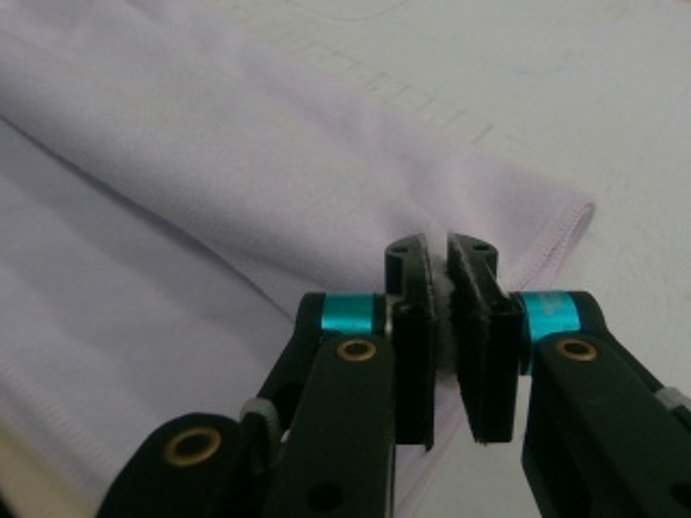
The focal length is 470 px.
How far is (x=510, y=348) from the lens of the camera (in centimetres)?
7.6

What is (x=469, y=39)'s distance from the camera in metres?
0.316

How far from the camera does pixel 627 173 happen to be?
229 mm

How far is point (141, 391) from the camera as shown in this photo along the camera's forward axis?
0.165 m

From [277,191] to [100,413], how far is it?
93mm

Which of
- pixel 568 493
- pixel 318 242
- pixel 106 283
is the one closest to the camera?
pixel 568 493

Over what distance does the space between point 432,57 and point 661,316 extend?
210 millimetres

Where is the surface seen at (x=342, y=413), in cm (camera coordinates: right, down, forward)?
(0.0, 1.9, 5.7)

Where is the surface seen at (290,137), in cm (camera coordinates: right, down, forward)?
(-2.0, -4.6, 18.0)

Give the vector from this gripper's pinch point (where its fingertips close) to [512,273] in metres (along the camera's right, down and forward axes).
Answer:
(0.044, -0.001, 0.061)

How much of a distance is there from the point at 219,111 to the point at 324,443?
0.163 metres

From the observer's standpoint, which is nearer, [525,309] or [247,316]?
[525,309]

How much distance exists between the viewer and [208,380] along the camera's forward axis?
6.56 inches

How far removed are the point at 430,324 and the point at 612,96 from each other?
0.270 metres

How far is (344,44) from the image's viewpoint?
312 millimetres

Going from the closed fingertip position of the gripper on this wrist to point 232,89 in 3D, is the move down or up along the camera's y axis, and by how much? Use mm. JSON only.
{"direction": "up", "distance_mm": 76}

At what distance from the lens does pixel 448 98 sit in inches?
10.71

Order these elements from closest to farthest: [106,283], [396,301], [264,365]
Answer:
[396,301]
[264,365]
[106,283]

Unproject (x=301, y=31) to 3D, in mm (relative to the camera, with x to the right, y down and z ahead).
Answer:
(-29, -155, 323)

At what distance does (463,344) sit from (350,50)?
268 millimetres

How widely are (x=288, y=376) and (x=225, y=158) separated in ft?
0.383

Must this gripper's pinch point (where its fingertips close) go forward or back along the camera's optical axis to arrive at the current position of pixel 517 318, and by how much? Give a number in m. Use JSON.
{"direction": "back", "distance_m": 0.036}

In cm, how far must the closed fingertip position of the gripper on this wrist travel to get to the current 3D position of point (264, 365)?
8.1

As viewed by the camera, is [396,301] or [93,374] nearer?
[396,301]

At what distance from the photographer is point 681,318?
176 mm

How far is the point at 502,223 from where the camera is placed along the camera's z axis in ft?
0.606
